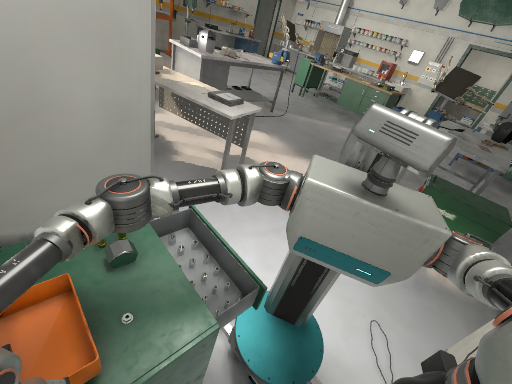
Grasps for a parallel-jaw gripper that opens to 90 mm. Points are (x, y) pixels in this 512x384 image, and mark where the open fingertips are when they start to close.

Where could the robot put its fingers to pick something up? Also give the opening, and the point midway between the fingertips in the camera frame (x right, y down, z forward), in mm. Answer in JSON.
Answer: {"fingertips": [[117, 325], [136, 310]], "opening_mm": 53, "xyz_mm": [-328, 321, 634]}

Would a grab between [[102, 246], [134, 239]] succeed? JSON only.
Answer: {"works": false, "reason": "misses"}

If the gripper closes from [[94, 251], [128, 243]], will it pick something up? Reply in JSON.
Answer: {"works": false, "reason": "slips"}

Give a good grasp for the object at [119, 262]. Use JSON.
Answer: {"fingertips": [[104, 257], [137, 248]]}

